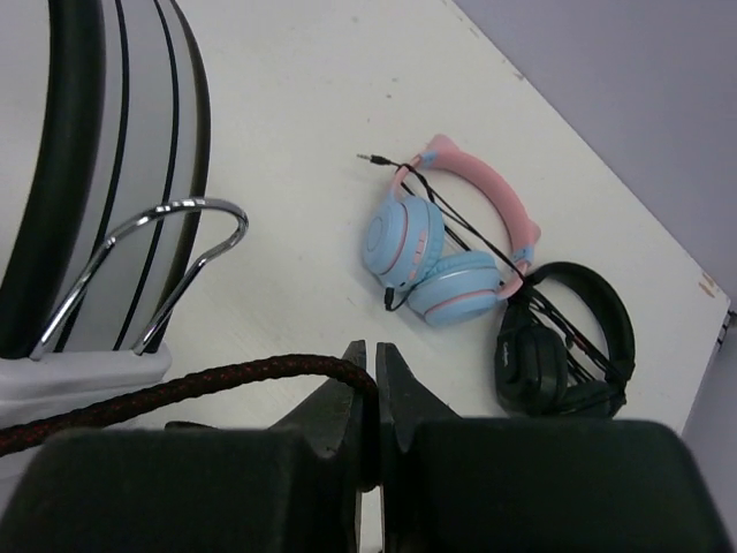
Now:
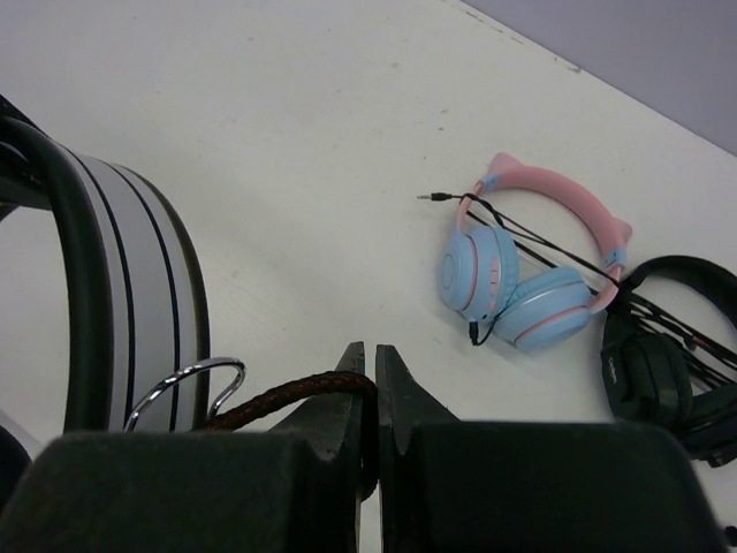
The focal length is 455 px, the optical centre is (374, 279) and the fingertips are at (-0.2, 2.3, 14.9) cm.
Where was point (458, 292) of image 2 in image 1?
[382, 256]
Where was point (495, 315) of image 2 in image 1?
[413, 284]
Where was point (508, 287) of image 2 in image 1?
[430, 260]
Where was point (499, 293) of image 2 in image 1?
[421, 263]
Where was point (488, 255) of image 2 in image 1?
[418, 225]
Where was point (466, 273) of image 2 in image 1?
[394, 239]
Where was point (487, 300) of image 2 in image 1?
[409, 268]
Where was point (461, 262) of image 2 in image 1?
[390, 227]
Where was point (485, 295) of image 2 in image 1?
[407, 263]
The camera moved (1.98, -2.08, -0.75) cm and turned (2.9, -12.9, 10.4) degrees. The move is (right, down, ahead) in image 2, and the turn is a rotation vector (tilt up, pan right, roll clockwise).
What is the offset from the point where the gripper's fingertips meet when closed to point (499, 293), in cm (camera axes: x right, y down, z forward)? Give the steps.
Match in image 1: (421, 263)
Lens distortion: small
Corrected for the turn = (421, 263) rotated by (-2.9, 12.9, -10.4) degrees = (526, 268)
Disparity in x = 526 - 499 = 27 px
Pixels from centre = 526 - 374 = 152 px
Depth = (focal length * move right - pixels from centre * move ahead) / disparity = (455 * 1.98 - 152 * (-0.75)) / 27 = (900.9 - (-114)) / 27 = 1014.9 / 27 = 37.6 cm
Right of the camera = (x - centre x) * depth / focal length = (499 - 374) * 37.6 / 455 = 10.3 cm
Down from the camera = (y - centre y) * depth / focal length = (293 - 279) * 37.6 / 455 = 1.2 cm
Offset = (right, down, depth) - fingertips = (10.3, 1.2, 37.6) - (-0.2, 2.3, 14.9) = (10.5, -1.1, 22.7) cm
Would closing now pinch that exact spot? no
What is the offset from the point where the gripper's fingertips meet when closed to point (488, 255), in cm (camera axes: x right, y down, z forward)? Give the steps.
Match in image 1: (418, 225)
Lens distortion: small
Corrected for the turn = (418, 225) rotated by (-2.9, 12.9, -10.4) degrees = (515, 229)
Disparity in x = 515 - 488 = 27 px
Pixels from centre = 515 - 374 = 141 px
Depth = (focal length * move right - pixels from centre * move ahead) / disparity = (455 * 1.98 - 141 * (-0.75)) / 27 = (900.9 - (-105.75)) / 27 = 1006.65 / 27 = 37.3 cm
Right of the camera = (x - centre x) * depth / focal length = (488 - 374) * 37.3 / 455 = 9.3 cm
Down from the camera = (y - centre y) * depth / focal length = (255 - 279) * 37.3 / 455 = -2.0 cm
Offset = (right, down, depth) - fingertips = (9.3, -2.0, 37.3) - (-0.2, 2.3, 14.9) = (9.5, -4.3, 22.4) cm
Would closing now pinch that exact spot? no
